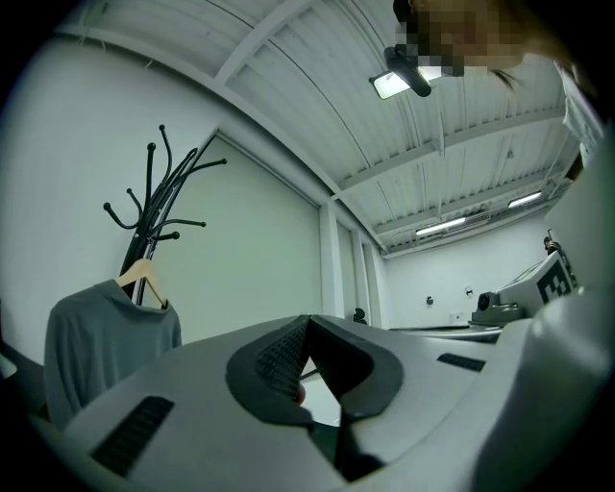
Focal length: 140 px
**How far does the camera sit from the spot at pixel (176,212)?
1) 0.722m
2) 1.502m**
1

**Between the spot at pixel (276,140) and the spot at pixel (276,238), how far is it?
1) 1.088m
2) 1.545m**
1

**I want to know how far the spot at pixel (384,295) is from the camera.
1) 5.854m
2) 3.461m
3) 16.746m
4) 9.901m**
2

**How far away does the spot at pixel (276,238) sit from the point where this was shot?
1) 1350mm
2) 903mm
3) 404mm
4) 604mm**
1

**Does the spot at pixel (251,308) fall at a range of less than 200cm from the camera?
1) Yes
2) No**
1

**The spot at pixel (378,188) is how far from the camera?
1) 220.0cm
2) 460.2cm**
1

